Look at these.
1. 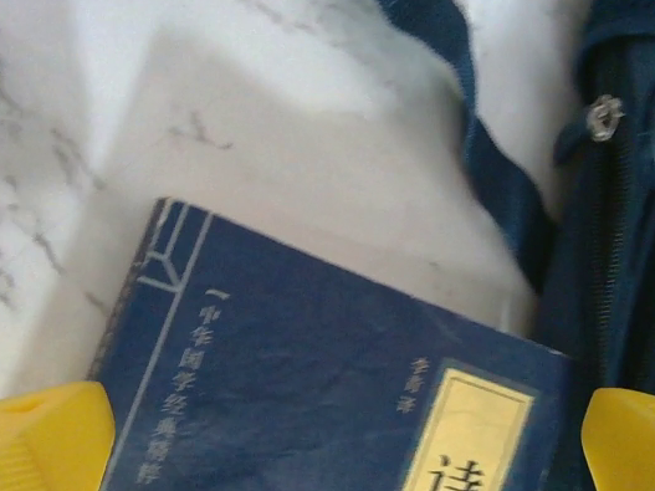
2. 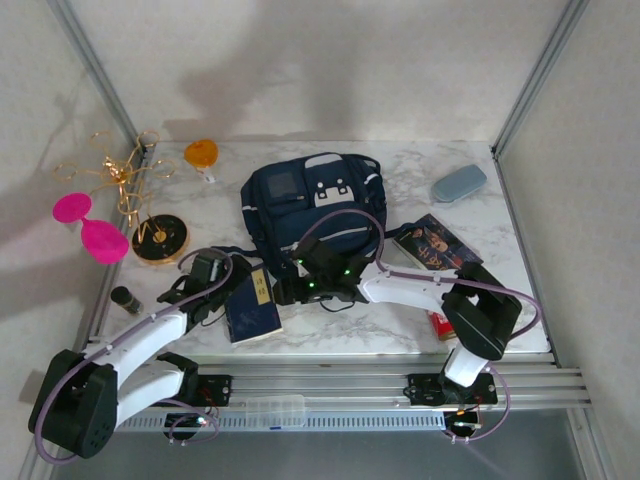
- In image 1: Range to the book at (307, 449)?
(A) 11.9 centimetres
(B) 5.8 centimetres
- A
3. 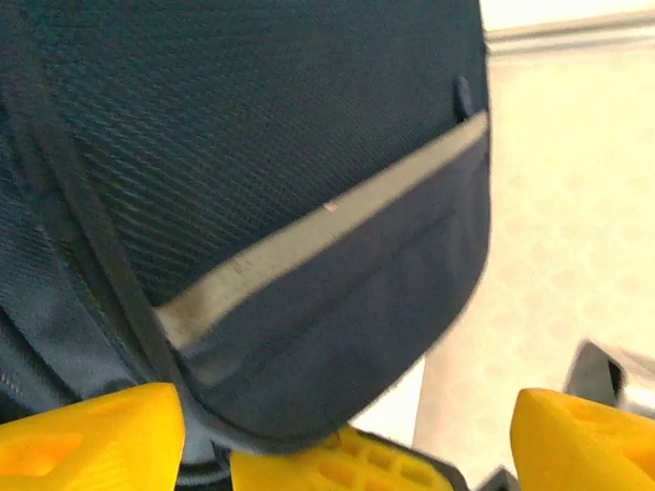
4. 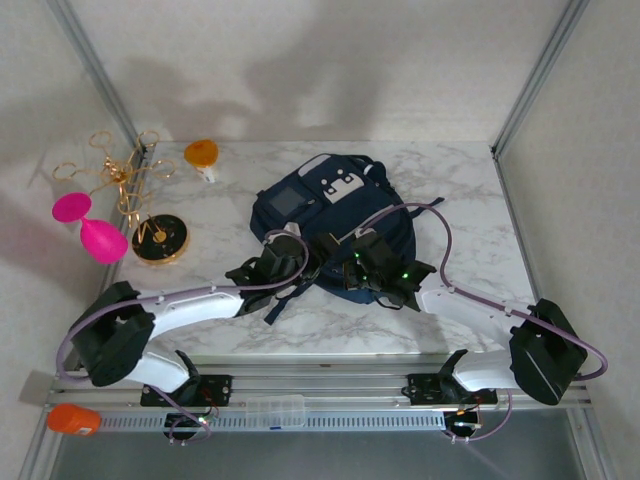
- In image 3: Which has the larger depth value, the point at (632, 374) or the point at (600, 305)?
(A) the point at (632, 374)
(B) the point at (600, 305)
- B
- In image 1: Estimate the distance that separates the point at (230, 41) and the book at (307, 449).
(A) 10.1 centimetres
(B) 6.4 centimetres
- A
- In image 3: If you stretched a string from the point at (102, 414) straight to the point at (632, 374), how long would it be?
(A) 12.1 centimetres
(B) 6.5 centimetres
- A
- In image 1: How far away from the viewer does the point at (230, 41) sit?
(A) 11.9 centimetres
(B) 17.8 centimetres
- A
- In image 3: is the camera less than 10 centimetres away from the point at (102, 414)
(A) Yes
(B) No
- A
